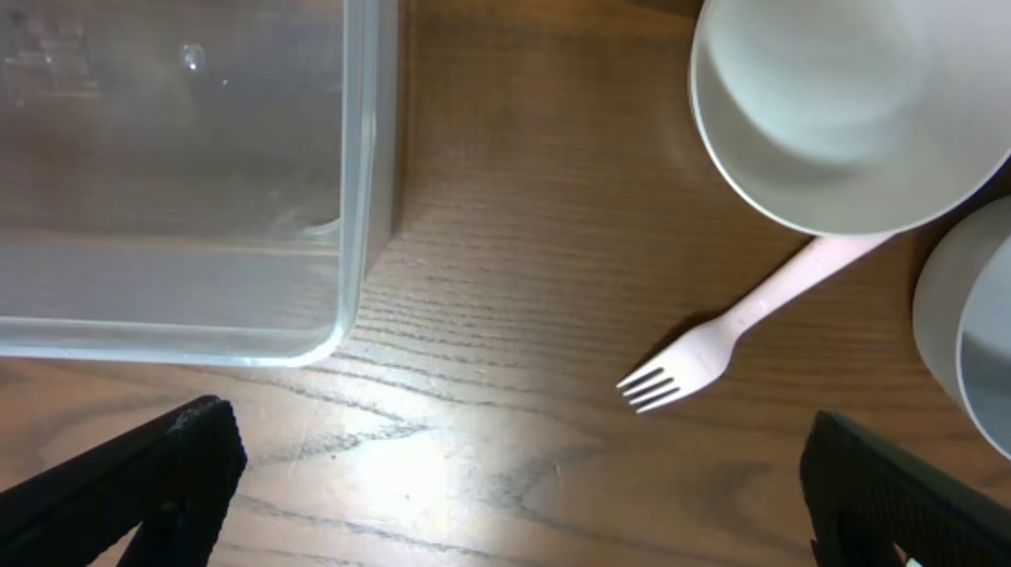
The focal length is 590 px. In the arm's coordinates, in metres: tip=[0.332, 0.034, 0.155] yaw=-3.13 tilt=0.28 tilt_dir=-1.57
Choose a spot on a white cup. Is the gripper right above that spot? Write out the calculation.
White cup: at (1010, 282)
Going straight down, the gripper lands at: (513, 260)
Gap right in the picture ≈ 0.220 m
Gap up in the picture ≈ -0.009 m
Picture right, in the arm's axes = (cos(yaw), sin(yaw)) = (cos(-3.13), sin(-3.13)) = (-1.000, -0.012)
Picture up, in the arm's axes = (-sin(yaw), cos(yaw)) = (0.012, -1.000)
Move = gap right × picture right + gap up × picture up = 0.220 × (-1.000, -0.012) + (-0.009) × (0.012, -1.000) = (-0.220, 0.006) m
Target = tip + move = (0.332, 0.034) + (-0.220, 0.006) = (0.112, 0.040) m
Distance to move = √((-0.220)² + 0.006²) = 0.220 m
Lined up (within 0.02 m)? 0.220 ≥ 0.02, so no
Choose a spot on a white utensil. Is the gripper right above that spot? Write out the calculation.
White utensil: at (690, 364)
Going straight down, the gripper lands at: (513, 260)
Gap right in the picture ≈ 0.077 m
Gap up in the picture ≈ -0.045 m
Picture right, in the arm's axes = (cos(yaw), sin(yaw)) = (cos(-3.13), sin(-3.13)) = (-1.000, -0.012)
Picture up, in the arm's axes = (-sin(yaw), cos(yaw)) = (0.012, -1.000)
Move = gap right × picture right + gap up × picture up = 0.077 × (-1.000, -0.012) + (-0.045) × (0.012, -1.000) = (-0.078, 0.044) m
Target = tip + move = (0.332, 0.034) + (-0.078, 0.044) = (0.254, 0.078) m
Distance to move = √((-0.078)² + 0.044²) = 0.090 m
Lined up (within 0.02 m)? 0.090 ≥ 0.02, so no
